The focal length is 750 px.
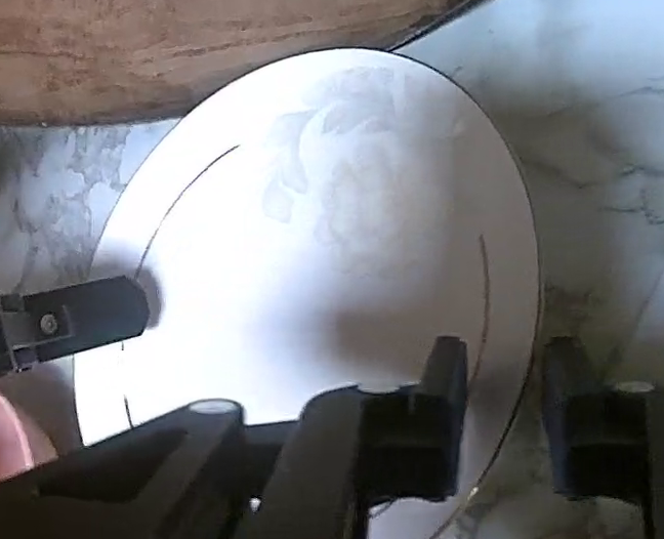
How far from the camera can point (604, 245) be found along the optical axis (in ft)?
0.57

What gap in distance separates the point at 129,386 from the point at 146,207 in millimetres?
59

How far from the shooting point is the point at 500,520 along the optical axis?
0.17m

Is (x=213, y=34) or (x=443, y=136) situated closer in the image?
(x=443, y=136)

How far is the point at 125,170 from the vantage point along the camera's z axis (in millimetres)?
285

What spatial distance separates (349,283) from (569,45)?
8.8cm

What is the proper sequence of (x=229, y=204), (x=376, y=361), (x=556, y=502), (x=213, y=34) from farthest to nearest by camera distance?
1. (x=229, y=204)
2. (x=213, y=34)
3. (x=376, y=361)
4. (x=556, y=502)

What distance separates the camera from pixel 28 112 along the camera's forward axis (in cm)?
26.8

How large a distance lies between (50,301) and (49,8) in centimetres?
8.7

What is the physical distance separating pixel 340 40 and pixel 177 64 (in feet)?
0.18

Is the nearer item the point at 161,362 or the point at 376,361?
the point at 376,361

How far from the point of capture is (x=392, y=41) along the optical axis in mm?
221

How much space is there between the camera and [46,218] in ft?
1.01

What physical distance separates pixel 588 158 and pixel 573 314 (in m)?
0.04

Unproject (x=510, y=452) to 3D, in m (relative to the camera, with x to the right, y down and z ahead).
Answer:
(0.039, 0.042, 0.166)

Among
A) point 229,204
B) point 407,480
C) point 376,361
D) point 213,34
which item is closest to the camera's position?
point 407,480

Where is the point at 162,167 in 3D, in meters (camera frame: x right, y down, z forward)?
(-0.057, -0.032, 0.249)

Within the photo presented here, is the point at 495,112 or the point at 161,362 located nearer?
the point at 495,112

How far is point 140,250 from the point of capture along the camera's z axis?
0.25m

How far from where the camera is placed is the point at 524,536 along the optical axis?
16.2 centimetres

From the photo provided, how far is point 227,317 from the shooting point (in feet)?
0.74

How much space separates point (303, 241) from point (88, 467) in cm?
14.1

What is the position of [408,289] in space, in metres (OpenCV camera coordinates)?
(0.019, 0.005, 0.191)
